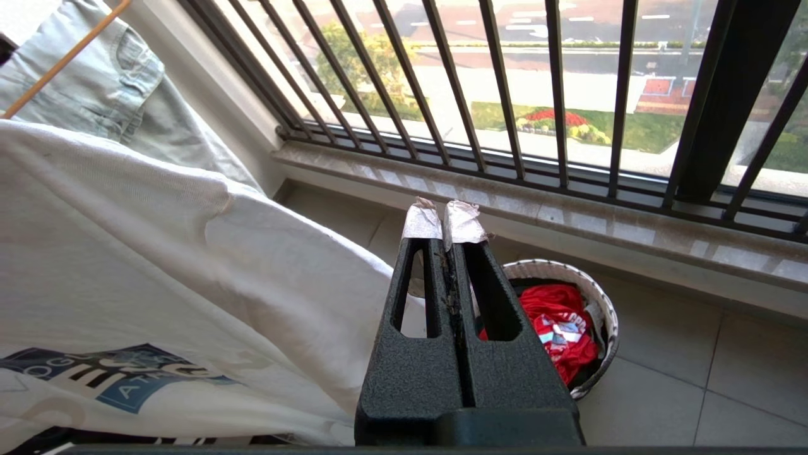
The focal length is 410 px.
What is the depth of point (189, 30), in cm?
137.4
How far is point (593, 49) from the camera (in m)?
0.893
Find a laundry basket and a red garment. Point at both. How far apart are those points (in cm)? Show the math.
Laundry basket: at (543, 269), depth ≈ 106.5 cm
Red garment: at (551, 302), depth ≈ 100.0 cm
Difference in the image plane ≈ 7.4 cm
Depth difference = 106.5 − 100.0 = 6.5 cm
Straight-line distance = √(difference in the image plane² + depth difference²) = √(7.4² + 6.5²) = 9.8 cm
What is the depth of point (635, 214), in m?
1.074
